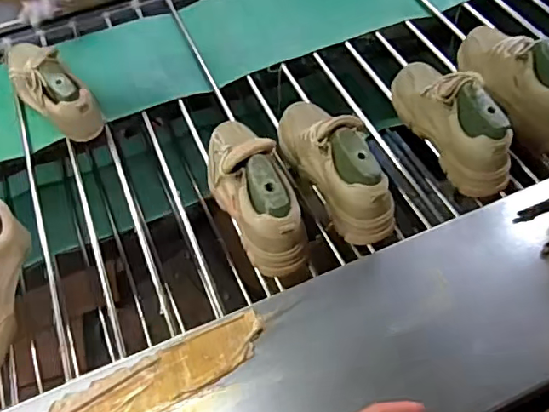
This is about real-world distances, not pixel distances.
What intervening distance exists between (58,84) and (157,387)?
0.556 metres

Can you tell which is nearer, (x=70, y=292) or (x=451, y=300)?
(x=451, y=300)

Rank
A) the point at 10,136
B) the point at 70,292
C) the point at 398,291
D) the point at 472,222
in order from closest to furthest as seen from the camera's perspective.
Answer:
the point at 398,291 < the point at 472,222 < the point at 10,136 < the point at 70,292

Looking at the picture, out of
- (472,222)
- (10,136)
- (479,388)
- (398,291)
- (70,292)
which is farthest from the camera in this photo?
(70,292)

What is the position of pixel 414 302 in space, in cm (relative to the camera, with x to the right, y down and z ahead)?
(17.9, 12.3, 68.4)

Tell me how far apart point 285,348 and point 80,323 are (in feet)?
2.354

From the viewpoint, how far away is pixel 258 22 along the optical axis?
120.5 centimetres

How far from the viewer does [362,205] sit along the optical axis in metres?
0.743

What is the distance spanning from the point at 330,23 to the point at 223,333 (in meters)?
0.766

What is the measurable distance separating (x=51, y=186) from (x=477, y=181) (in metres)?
0.954

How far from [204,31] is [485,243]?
0.765 metres

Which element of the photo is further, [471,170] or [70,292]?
[70,292]

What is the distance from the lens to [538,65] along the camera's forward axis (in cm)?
84.9

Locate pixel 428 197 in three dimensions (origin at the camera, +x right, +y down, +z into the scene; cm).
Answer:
(36.2, -1.9, 125.8)

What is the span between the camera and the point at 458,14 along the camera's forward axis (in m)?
1.193

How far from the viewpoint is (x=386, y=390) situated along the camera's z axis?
637 millimetres

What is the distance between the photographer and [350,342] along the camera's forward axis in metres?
0.665

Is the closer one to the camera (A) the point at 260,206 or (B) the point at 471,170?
(A) the point at 260,206

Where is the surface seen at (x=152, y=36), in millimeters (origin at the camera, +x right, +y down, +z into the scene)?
(-267, -372, 1173)

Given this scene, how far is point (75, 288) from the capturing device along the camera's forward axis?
123.0cm

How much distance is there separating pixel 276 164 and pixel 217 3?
67.7cm

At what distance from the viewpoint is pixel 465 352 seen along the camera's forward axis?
0.644 metres

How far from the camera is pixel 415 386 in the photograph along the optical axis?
0.632 m
